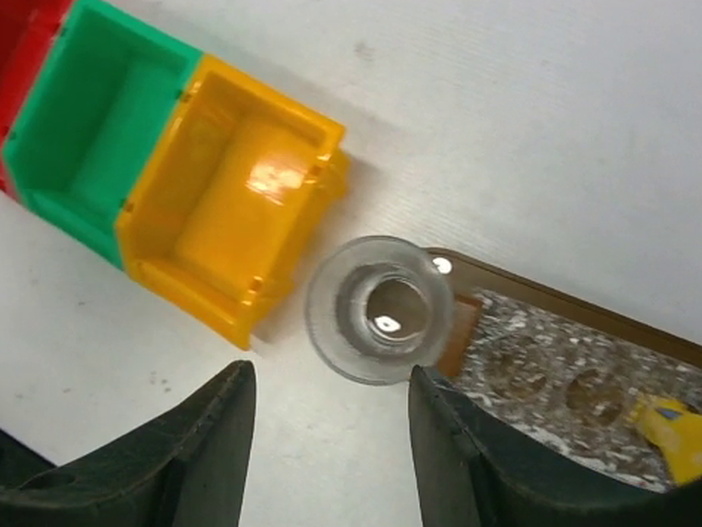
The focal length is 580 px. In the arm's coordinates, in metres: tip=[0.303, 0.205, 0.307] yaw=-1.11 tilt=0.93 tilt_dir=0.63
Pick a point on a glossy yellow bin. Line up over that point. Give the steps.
Glossy yellow bin: at (244, 173)
Where the gripper would land: (410, 349)
Gap right in the image ~ -0.143 m
Gap up in the image ~ 0.141 m
Image right, in the arm's axes = (cos(yaw), sin(yaw)) = (cos(-1.11), sin(-1.11)) = (0.445, -0.896)
Image up, in the arm's axes = (-sin(yaw), cos(yaw)) = (0.896, 0.445)
Move = gap right * image right + gap up * image up = -0.143 * (0.445, -0.896) + 0.141 * (0.896, 0.445) = (0.063, 0.191) m
Goal = tip + move = (0.303, 0.205) + (0.063, 0.191) = (0.366, 0.396) m
Distance to move = sqrt(0.063**2 + 0.191**2) = 0.201 m
Already lined up (within 0.02 m)? 0.201 >= 0.02, so no
